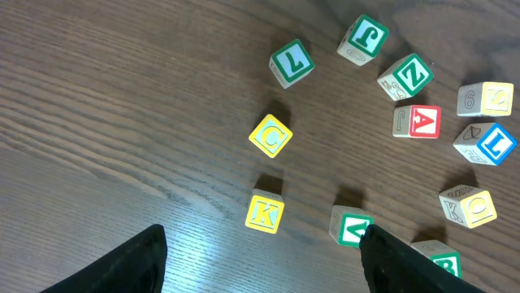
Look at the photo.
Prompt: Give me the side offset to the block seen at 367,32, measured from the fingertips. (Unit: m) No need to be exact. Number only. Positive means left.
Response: -0.10

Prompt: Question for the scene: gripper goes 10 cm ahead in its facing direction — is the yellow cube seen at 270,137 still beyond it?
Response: Yes.

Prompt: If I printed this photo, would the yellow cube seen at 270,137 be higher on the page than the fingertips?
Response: Yes.

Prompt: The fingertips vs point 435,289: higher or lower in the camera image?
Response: Higher.

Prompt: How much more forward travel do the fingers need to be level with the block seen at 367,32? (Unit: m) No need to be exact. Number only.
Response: 0.19

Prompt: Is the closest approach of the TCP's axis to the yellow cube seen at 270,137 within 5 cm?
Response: Yes.

